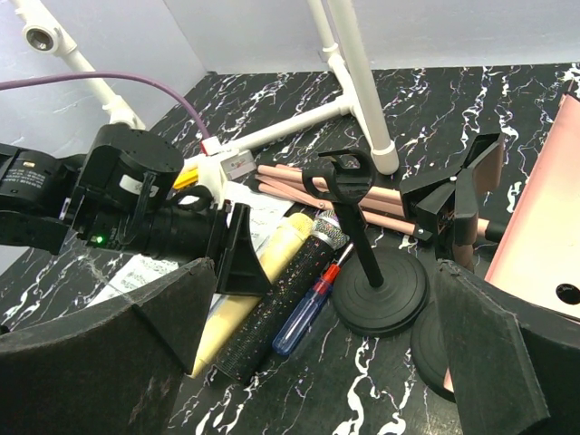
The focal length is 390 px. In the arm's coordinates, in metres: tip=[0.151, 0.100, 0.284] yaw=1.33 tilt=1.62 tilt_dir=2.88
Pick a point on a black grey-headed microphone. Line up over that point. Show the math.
Black grey-headed microphone: at (243, 352)
Spot straight below the gripper: below the image
Error right in the image: about -0.179 m
Error up in the image: about 0.097 m
Image right, in the arm's axes = (cos(yaw), sin(yaw)) = (cos(1.33), sin(1.33)) = (0.238, 0.971)
Image up, in the arm's axes = (-sin(yaw), cos(yaw)) = (-0.971, 0.238)
Move = error right * image right + error up * image up = -0.179 * (0.238, 0.971) + 0.097 * (-0.971, 0.238) = (-0.137, -0.151) m
New position = tip + move = (0.151, 0.100) + (-0.137, -0.151) = (0.014, -0.051) m
Length of the move = sqrt((-0.137)^2 + (-0.151)^2) = 0.204 m
Lined up before moving (within 0.02 m)? 0.204 >= 0.02, so no
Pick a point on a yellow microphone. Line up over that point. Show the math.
Yellow microphone: at (288, 237)
Spot straight below the gripper: below the image
Error right in the image: about -0.133 m
Error up in the image: about 0.238 m
Image right, in the arm's axes = (cos(yaw), sin(yaw)) = (cos(1.33), sin(1.33)) = (0.238, 0.971)
Image up, in the arm's axes = (-sin(yaw), cos(yaw)) = (-0.971, 0.238)
Move = error right * image right + error up * image up = -0.133 * (0.238, 0.971) + 0.238 * (-0.971, 0.238) = (-0.263, -0.072) m
New position = tip + move = (0.151, 0.100) + (-0.263, -0.072) = (-0.112, 0.028) m
Length of the move = sqrt((-0.263)^2 + (-0.072)^2) = 0.273 m
Lined up before moving (within 0.02 m)? 0.273 >= 0.02, so no
